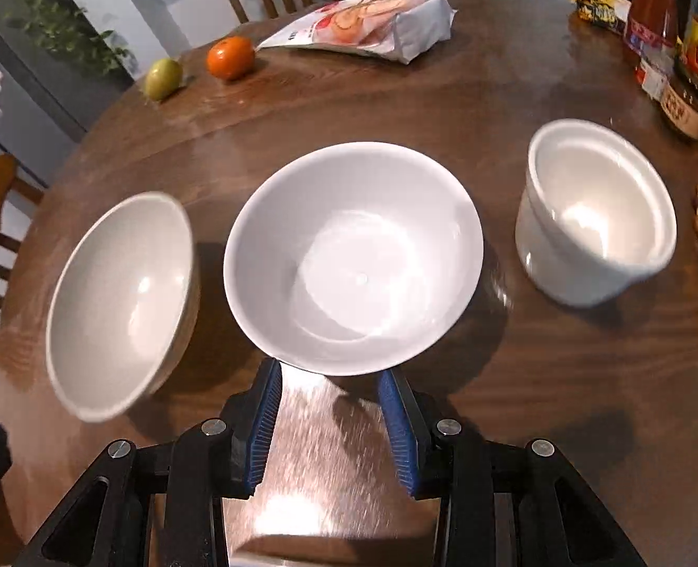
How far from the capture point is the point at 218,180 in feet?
0.78

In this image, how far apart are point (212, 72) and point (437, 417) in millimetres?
397

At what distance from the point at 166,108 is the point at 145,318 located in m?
0.32

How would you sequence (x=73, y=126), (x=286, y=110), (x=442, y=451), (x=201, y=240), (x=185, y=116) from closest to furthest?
(x=442, y=451) → (x=201, y=240) → (x=286, y=110) → (x=185, y=116) → (x=73, y=126)

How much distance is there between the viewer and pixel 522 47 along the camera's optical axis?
244 millimetres

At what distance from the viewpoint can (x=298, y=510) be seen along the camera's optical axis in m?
0.13

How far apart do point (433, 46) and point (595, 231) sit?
251 millimetres

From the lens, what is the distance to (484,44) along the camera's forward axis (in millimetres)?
254

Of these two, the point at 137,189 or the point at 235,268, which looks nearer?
the point at 235,268

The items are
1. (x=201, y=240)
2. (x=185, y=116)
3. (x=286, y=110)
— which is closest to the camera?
(x=201, y=240)

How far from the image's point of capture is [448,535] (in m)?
0.04

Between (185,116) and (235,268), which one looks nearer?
(235,268)

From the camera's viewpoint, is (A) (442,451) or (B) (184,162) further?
(B) (184,162)

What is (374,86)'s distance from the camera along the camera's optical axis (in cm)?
24.8

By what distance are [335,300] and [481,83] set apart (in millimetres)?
234

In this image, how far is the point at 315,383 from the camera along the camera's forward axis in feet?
0.52

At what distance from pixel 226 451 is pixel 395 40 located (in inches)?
11.95

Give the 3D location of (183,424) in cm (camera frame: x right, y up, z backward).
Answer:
(-9.7, -8.5, -16.1)

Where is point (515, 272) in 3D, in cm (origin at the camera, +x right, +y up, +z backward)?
(9.1, 0.6, -15.9)

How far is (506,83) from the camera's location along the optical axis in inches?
8.74

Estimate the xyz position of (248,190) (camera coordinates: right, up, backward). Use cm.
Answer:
(-7.4, 6.9, -22.4)

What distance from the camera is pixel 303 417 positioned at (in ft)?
0.50

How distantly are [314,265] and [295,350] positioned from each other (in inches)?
1.77
